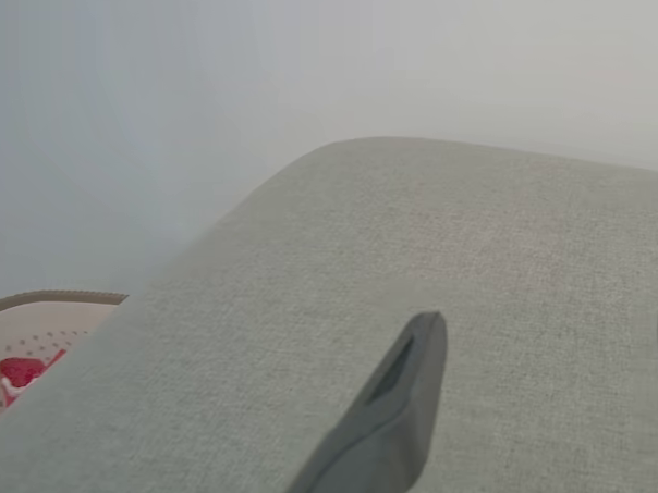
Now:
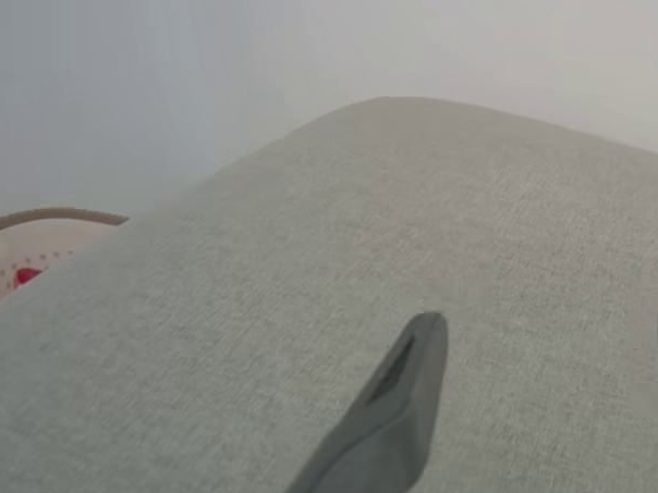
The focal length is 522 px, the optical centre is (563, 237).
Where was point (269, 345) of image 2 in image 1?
[236, 468]
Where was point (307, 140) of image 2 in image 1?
[261, 213]
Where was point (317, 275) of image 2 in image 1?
[279, 378]
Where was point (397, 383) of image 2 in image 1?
on the gripper
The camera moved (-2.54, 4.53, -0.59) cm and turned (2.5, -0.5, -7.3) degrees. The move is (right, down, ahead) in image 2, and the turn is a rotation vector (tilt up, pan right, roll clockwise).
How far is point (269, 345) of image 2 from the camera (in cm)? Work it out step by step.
Same point in image 1: (236, 468)
Lens distortion: too large to triangulate
Depth ≈ 23.2 cm
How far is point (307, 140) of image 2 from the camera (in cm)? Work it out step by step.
Same point in image 1: (261, 213)
Lens distortion: small
Corrected for the turn = (261, 213) rotated by (-2.5, 0.5, 7.3) degrees = (272, 198)
Disparity in y = 198 - 140 = 58 px
Pixels from centre = 198 - 237 = -39 px
Depth = (focal length * move down - pixels from centre * move ahead) / disparity = (522 * 4.53 - (-39) * (-0.59)) / 58 = (2364.66 - 23.01) / 58 = 2341.65 / 58 = 40.4 cm
